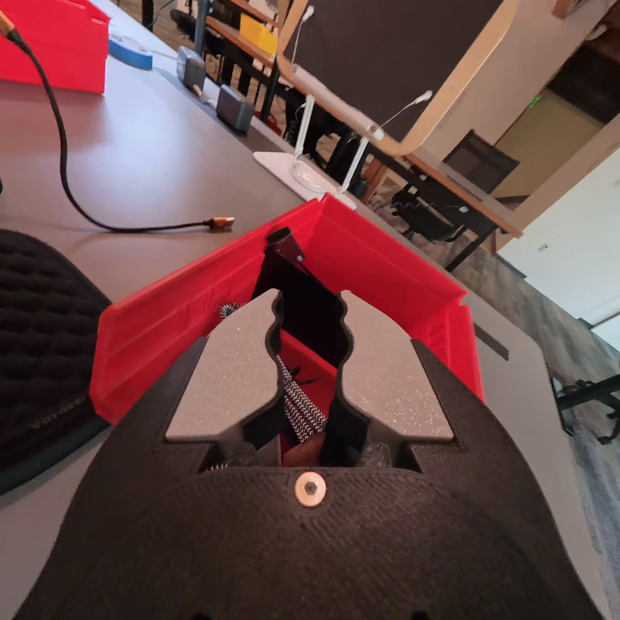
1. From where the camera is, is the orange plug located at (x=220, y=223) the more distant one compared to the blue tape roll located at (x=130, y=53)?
no
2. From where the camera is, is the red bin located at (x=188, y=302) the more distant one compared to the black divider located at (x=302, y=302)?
no
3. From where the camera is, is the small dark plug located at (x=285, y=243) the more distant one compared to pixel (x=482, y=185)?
no
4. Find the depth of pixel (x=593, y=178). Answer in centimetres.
317.3 cm
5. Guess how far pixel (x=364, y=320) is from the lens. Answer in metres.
0.104 m
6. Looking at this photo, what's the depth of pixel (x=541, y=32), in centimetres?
438.8 cm
